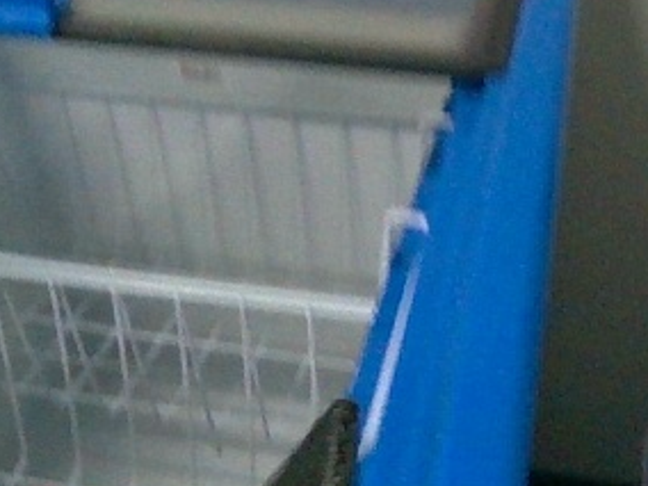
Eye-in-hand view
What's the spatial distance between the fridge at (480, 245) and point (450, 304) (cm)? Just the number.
2.3
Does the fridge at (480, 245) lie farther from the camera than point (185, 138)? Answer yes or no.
no
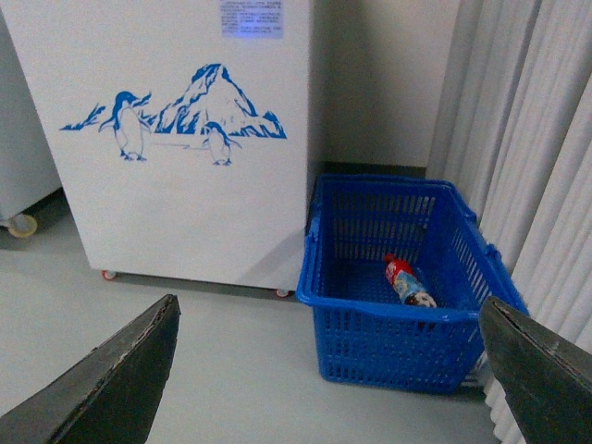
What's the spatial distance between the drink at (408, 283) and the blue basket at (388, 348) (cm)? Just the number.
23.4
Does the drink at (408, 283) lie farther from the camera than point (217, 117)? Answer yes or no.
yes
